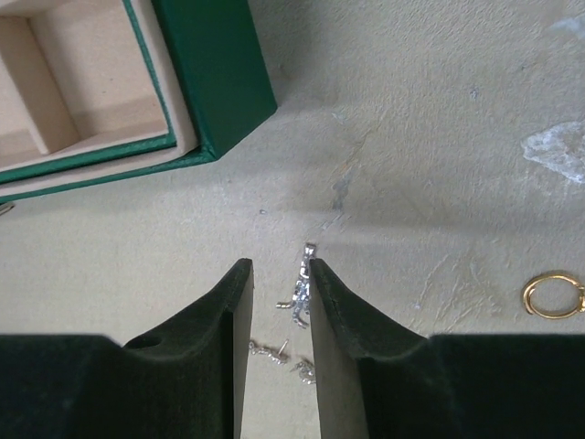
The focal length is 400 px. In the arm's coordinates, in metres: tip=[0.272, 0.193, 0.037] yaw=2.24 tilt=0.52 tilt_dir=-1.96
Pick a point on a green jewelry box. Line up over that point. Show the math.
Green jewelry box: at (30, 64)
Going straight down, the gripper lands at: (298, 233)
Error right in the picture ≈ -0.068 m
Error up in the picture ≈ 0.072 m
Picture right, in the arm's axes = (cos(yaw), sin(yaw)) = (cos(2.24), sin(2.24)) = (-0.620, 0.784)
Picture up, in the arm's axes = (-sin(yaw), cos(yaw)) = (-0.784, -0.620)
Move = error right × picture right + error up × picture up = -0.068 × (-0.620, 0.784) + 0.072 × (-0.784, -0.620) = (-0.014, -0.098) m
Goal = tip + move = (0.272, 0.193) + (-0.014, -0.098) = (0.258, 0.095) m
Length of the move = √((-0.014)² + (-0.098)²) = 0.099 m
Lined up already (within 0.02 m)? 0.099 ≥ 0.02, so no
